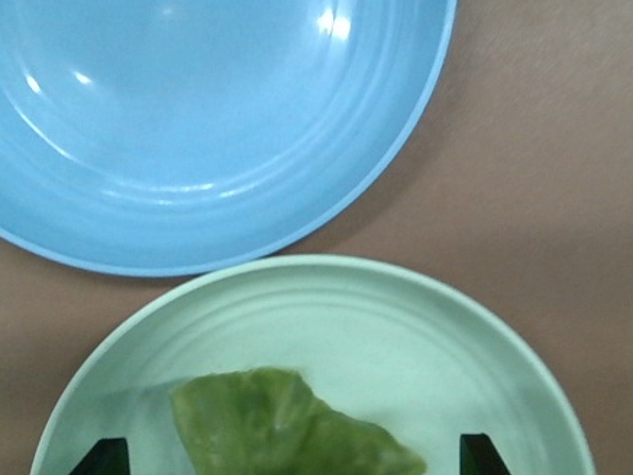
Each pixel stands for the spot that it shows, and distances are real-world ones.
I want to know how far the spot at pixel (406, 238) is from the spot at pixel (264, 215).
2.1 in
How far does the spot at pixel (91, 442) lie from the point of view of this shot?
7.8 in
Roughly how far is the spot at pixel (81, 239) from the spot at pixel (91, 442) in the actual scene?
2.8 in
What's the range from the camera to the spot at pixel (264, 215)?
7.7 in
What is the distance between the camera and the spot at pixel (155, 38)?
8.0 in
